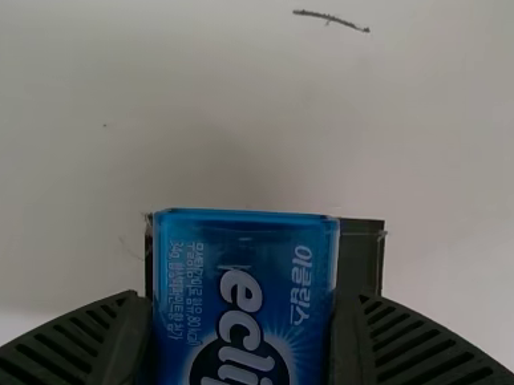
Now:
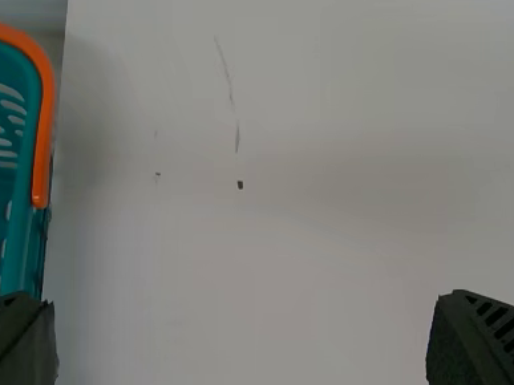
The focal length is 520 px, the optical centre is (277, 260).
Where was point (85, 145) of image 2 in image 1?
out of view
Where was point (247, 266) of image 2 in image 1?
out of view
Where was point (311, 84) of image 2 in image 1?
out of view
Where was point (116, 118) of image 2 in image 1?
out of view
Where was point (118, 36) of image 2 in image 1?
out of view
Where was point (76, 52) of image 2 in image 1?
out of view
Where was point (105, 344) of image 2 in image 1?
out of view
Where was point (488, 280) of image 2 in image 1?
out of view
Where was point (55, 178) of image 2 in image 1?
out of view
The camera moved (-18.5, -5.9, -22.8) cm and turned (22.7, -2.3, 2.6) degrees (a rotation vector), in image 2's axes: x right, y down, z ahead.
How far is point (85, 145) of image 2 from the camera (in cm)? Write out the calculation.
Same point in image 1: out of view, so can't triangulate
Depth ≈ 35.9 cm
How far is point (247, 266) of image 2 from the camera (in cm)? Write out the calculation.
Same point in image 1: out of view, so can't triangulate
Depth ≈ 35.4 cm
